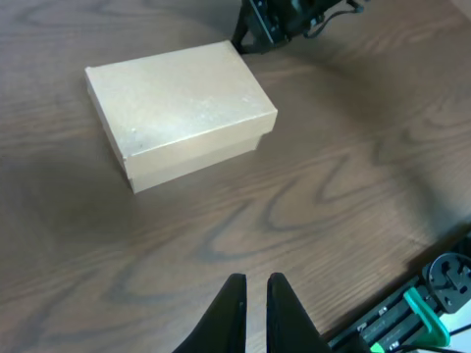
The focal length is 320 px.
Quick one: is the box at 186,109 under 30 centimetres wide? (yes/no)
Yes.

